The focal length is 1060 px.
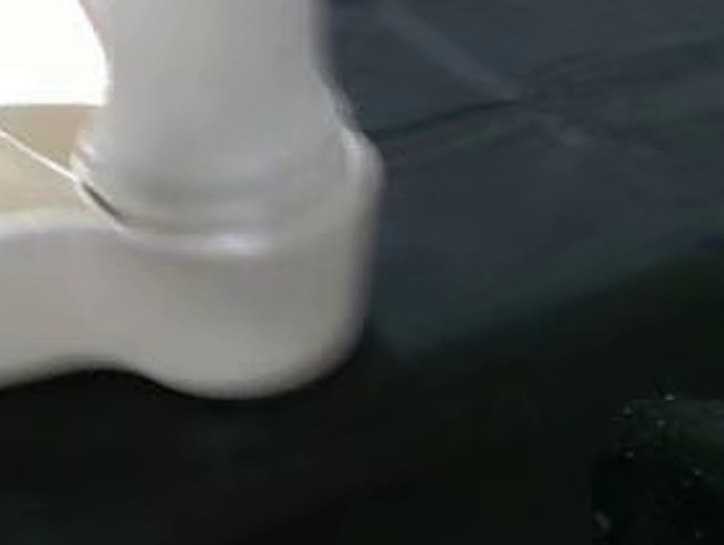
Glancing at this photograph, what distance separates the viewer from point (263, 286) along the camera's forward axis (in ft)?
0.64

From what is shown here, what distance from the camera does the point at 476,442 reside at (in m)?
0.20

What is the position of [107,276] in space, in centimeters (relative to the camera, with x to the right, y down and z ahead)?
(-4.8, 0.0, 19.3)

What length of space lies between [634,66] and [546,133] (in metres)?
0.05

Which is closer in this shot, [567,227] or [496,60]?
[567,227]

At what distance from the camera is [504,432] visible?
20.7cm

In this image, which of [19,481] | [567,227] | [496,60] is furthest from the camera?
[496,60]

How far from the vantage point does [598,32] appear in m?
0.33

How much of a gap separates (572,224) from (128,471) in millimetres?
114

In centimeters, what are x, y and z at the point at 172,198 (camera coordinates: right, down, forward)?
(-3.5, -1.4, 18.8)

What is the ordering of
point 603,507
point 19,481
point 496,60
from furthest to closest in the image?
1. point 496,60
2. point 19,481
3. point 603,507

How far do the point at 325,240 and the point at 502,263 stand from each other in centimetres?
4.7

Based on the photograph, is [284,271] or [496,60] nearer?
[284,271]

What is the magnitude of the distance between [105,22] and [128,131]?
0.063ft

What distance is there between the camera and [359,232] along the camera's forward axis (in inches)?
8.30

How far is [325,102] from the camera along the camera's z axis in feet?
0.65

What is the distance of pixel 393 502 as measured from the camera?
20.2 cm

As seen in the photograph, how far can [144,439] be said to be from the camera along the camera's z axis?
0.631 ft

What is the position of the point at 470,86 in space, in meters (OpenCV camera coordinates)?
(0.028, -0.050, 0.296)

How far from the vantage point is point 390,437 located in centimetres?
19.9

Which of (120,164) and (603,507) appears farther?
(120,164)

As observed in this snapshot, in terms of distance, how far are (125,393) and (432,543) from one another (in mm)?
69

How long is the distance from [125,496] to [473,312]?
0.264 feet
